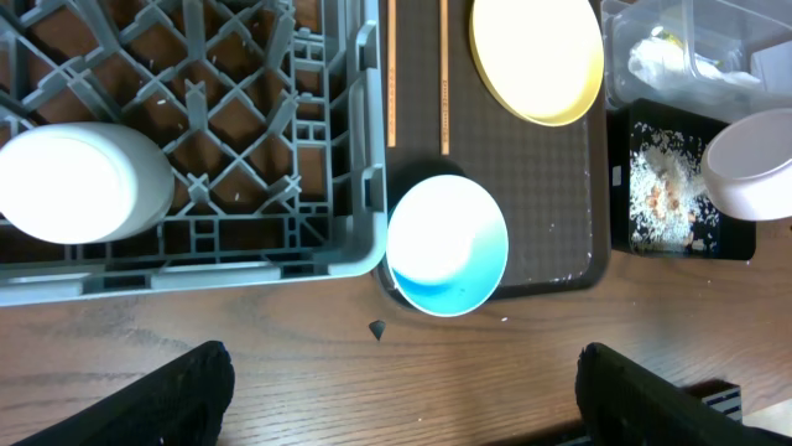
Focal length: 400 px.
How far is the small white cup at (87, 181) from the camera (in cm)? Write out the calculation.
Physical span ≈ 5.9 cm
Opposite edges: (87, 123), (87, 242)
Apparent span = 242 − 123 = 119 px
Depth = focal length × physical span ÷ apparent span = 400 × 5.9 ÷ 119 = 19.8 cm
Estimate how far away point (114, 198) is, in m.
0.198
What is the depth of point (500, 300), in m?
0.419
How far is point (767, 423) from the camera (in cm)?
63.7
